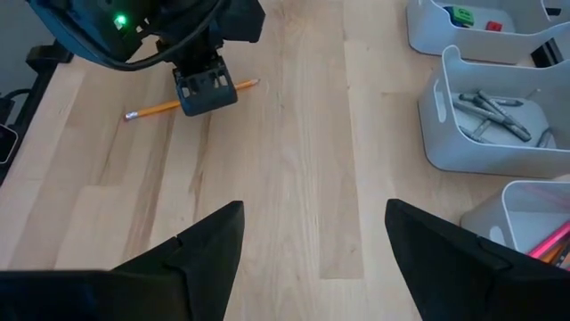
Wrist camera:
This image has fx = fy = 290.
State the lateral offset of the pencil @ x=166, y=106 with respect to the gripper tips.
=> Left 17.1 centimeters.
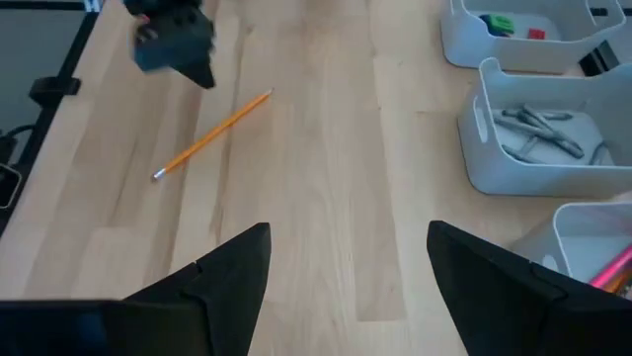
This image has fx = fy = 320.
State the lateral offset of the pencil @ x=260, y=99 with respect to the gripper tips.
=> Left 8.6 centimeters.
